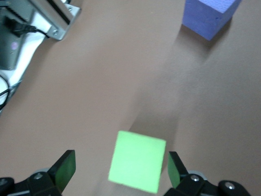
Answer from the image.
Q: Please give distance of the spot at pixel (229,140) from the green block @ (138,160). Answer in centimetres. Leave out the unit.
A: 13.9
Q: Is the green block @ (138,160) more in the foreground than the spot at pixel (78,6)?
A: yes
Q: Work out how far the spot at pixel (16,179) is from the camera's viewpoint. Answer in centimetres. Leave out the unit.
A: 28.4
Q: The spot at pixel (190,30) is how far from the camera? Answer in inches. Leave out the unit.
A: 10.8
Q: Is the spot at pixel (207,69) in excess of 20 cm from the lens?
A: yes
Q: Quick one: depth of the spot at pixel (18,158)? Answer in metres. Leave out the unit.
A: 0.292
